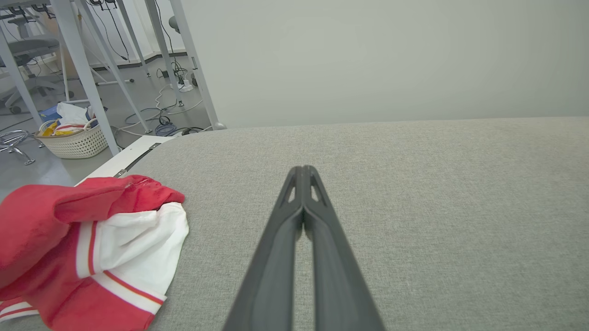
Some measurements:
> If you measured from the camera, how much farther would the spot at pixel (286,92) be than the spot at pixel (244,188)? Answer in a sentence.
Subtracting the depth of the spot at pixel (244,188) from that of the spot at pixel (286,92) gives 342 mm.
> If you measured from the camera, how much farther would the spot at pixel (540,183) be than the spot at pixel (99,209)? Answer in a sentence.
Subtracting the depth of the spot at pixel (99,209) from that of the spot at pixel (540,183) gives 83 mm.
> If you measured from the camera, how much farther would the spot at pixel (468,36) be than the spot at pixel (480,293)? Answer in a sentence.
Subtracting the depth of the spot at pixel (480,293) from that of the spot at pixel (468,36) gives 330 mm.
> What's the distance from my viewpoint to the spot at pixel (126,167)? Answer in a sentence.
The camera sees the spot at pixel (126,167) at a depth of 721 mm.
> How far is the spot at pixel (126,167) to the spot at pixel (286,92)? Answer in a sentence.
Measured point to point, the spot at pixel (126,167) and the spot at pixel (286,92) are 575 mm apart.
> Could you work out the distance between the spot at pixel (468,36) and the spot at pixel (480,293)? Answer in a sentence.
The 3D distance between the spot at pixel (468,36) and the spot at pixel (480,293) comes to 586 mm.
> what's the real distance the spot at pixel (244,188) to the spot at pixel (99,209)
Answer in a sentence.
The vector from the spot at pixel (244,188) to the spot at pixel (99,209) has a length of 161 mm.
